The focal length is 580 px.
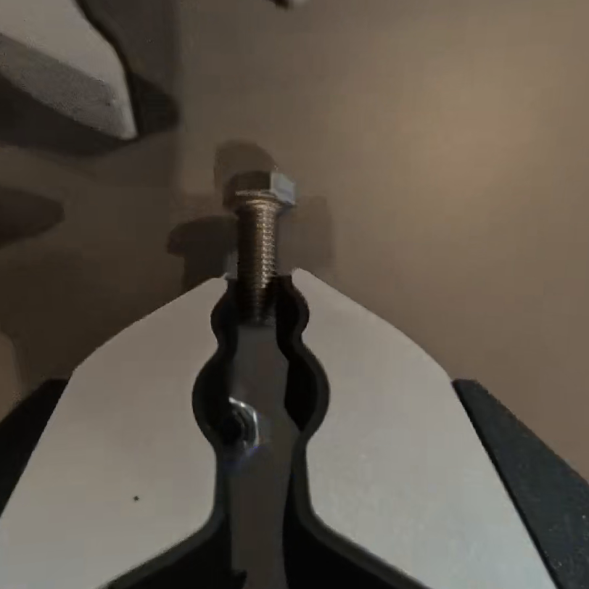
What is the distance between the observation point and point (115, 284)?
151 millimetres

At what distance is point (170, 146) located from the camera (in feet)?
0.53

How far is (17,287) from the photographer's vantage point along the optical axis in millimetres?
144

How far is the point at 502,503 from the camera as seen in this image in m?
0.07

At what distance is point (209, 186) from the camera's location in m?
0.16

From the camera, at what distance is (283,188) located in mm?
145
